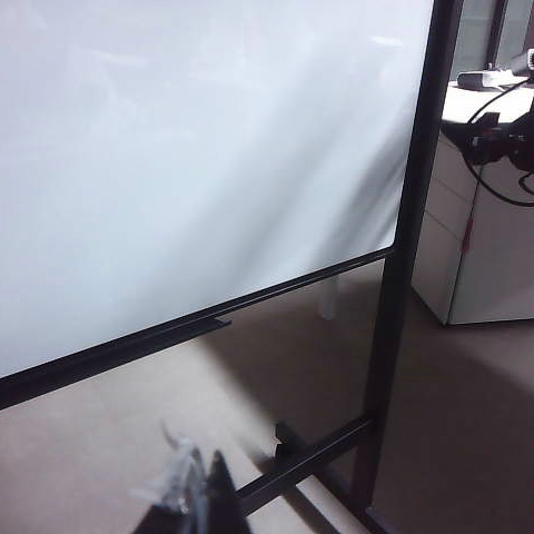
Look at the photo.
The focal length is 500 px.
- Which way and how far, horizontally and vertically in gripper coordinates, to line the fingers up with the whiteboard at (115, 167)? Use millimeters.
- 117 mm left; 61 mm down.
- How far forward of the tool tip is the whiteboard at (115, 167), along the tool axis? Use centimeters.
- Roughly 37.4 cm.
